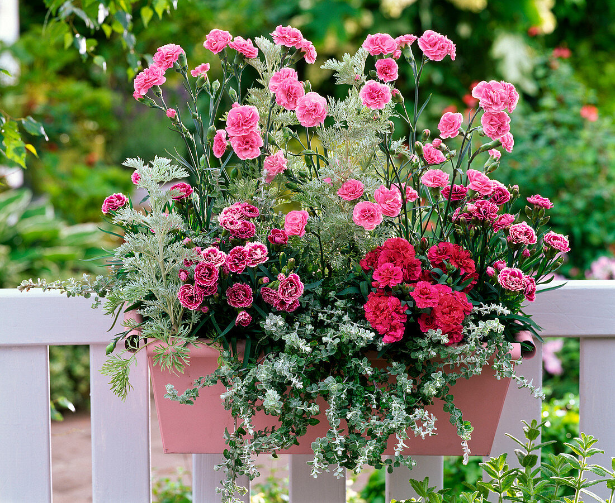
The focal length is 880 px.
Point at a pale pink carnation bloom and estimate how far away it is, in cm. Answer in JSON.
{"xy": [436, 46], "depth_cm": 132.4}
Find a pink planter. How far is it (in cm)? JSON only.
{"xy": [215, 417], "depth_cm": 134.9}
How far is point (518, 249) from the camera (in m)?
1.309
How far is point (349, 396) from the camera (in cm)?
126.2
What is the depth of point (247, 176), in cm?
138.6
